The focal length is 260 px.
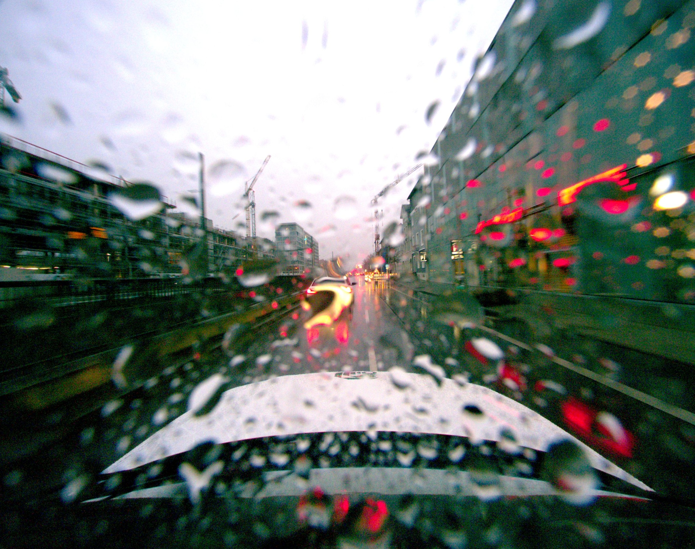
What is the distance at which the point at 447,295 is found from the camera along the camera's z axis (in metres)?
16.2

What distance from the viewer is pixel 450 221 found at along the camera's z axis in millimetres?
28731

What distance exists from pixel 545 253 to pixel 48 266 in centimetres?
5838

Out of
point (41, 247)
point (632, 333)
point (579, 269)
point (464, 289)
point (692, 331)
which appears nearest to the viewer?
point (692, 331)

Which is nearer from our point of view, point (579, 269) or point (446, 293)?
point (579, 269)

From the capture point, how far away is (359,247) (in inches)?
1565

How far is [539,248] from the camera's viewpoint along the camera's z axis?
14.4 m

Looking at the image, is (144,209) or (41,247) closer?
(144,209)

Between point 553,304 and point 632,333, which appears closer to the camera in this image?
point 632,333

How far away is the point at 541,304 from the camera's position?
10.7m

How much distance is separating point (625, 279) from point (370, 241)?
3112 centimetres

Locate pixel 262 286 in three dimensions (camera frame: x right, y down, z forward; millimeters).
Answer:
(-3208, 470, 9230)

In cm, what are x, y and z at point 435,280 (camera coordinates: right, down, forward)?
(1130, 99, 3558)

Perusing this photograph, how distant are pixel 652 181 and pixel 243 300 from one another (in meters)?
13.9

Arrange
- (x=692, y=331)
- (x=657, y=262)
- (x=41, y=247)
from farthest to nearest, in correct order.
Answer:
(x=41, y=247) → (x=657, y=262) → (x=692, y=331)

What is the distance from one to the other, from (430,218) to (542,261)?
23.6m

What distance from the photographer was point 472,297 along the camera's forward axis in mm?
13150

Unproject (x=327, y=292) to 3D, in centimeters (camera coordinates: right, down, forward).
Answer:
(-94, 73, 977)

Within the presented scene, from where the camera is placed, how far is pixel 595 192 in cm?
1070

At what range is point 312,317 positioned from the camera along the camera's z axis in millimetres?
9614

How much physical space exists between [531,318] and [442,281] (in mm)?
24621

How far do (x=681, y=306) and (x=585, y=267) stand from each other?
3754mm

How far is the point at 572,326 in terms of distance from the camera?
6.84m
